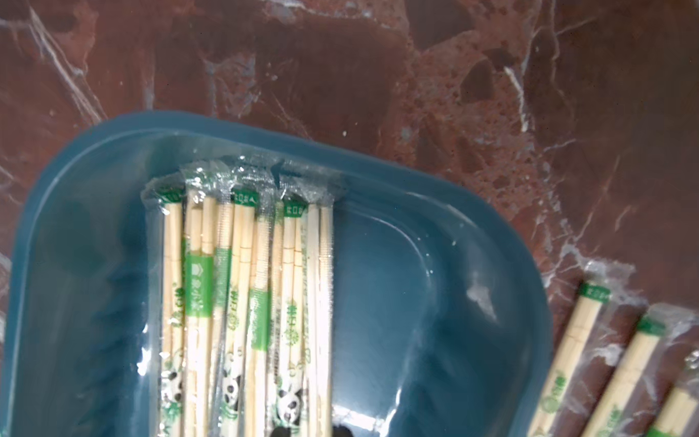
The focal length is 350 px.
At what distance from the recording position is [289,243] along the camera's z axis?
0.154 meters

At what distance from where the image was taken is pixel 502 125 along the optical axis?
0.548ft

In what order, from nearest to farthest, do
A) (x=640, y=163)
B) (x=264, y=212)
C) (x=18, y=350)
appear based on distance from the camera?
(x=18, y=350)
(x=264, y=212)
(x=640, y=163)

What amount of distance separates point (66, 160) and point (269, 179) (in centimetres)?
7.2

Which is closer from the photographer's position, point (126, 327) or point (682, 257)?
point (126, 327)

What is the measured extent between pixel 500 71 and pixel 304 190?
99 mm

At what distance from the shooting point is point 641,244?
0.576 ft

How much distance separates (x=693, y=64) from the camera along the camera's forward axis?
17.0 cm

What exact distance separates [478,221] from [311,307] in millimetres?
85

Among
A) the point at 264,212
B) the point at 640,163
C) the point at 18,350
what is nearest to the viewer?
the point at 18,350

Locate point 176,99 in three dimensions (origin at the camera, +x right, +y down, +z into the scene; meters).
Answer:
(-0.082, -0.052, 0.157)

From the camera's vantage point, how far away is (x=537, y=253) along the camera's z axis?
17.3cm

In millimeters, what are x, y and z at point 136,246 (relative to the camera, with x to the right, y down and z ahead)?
(-98, 12, 147)

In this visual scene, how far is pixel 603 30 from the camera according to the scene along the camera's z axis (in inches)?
6.53

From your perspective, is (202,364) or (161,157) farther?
(202,364)

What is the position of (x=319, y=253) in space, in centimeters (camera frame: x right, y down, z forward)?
(-1.4, 1.5, 15.6)

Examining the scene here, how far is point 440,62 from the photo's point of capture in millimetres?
163

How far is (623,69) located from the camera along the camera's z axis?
16.8 centimetres

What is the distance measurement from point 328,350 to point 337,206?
64 mm

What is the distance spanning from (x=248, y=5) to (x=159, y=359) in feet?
0.526

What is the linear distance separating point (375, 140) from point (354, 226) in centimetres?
3.8

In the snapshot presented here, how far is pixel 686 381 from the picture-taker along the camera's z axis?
0.595ft
